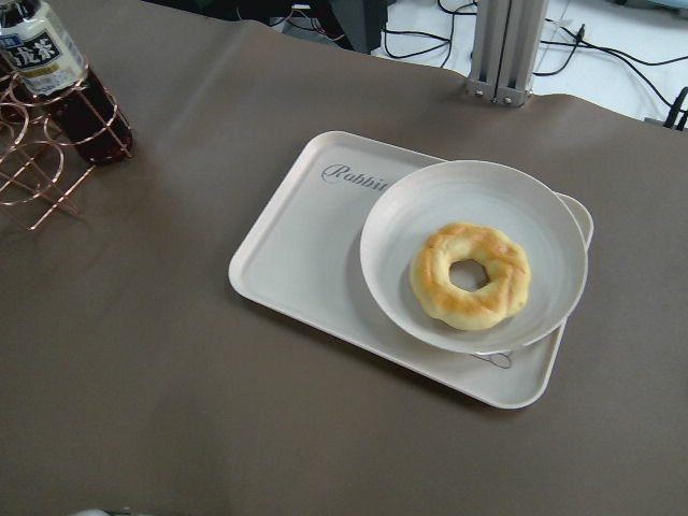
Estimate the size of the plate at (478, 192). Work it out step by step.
Actual size ≈ 19.7 cm
Edges: (360, 258), (586, 258)
Size in the image = 586 - 360 = 226 px
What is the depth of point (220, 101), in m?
0.629
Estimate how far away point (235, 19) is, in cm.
77.9
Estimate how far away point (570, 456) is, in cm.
38.0
